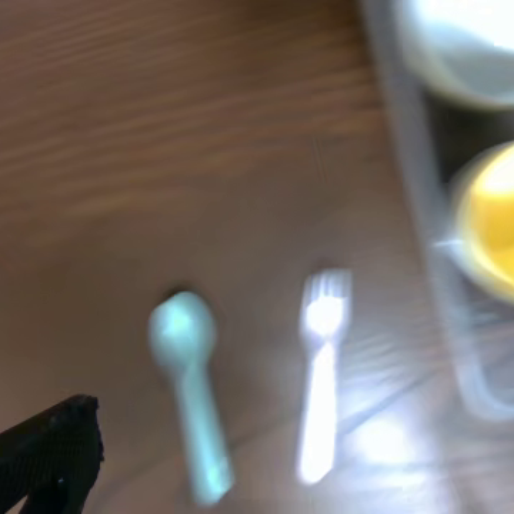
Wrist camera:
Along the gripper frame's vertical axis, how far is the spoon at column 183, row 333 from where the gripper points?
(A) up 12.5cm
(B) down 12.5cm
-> B
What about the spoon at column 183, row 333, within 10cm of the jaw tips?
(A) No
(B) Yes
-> A
